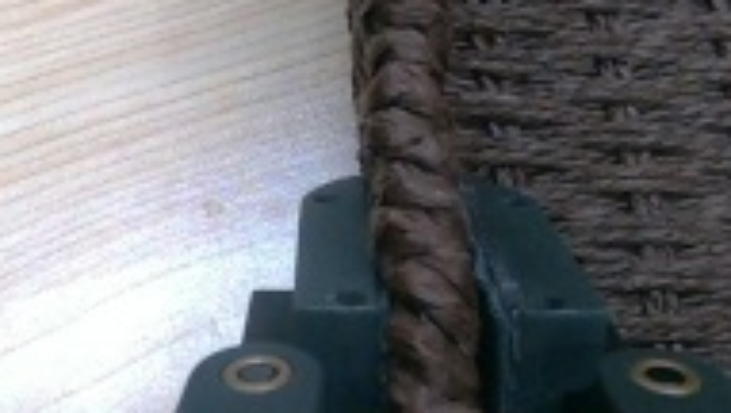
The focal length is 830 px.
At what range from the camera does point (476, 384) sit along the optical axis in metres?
0.084

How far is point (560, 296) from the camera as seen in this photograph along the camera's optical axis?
0.085 m

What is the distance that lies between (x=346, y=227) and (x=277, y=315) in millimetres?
15

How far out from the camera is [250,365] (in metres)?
0.080

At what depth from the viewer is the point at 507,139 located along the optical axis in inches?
7.73

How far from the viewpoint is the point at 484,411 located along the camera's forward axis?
0.086 m

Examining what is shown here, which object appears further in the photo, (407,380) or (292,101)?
(292,101)

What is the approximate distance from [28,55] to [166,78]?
3.7 cm

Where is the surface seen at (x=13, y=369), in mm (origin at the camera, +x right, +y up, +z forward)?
(-80, -37, 186)

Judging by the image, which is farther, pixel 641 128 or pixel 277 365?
pixel 641 128

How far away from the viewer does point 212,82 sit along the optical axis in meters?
0.209

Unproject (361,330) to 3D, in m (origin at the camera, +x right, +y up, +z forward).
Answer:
(0.000, -0.013, 0.084)

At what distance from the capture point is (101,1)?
21.8 centimetres

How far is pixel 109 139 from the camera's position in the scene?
20.5 centimetres

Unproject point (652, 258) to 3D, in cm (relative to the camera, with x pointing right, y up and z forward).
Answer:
(6.4, -1.2, 18.6)

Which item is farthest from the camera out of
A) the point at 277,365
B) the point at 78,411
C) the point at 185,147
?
the point at 185,147

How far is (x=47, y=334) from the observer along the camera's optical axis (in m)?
0.188

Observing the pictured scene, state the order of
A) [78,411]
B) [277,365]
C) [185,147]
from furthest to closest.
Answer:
[185,147]
[78,411]
[277,365]

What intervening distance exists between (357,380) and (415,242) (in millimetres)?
16

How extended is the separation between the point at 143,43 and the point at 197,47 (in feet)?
0.045

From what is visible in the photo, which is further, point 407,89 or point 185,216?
point 185,216

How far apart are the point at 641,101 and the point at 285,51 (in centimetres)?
8.7

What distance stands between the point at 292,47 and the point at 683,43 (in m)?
0.095
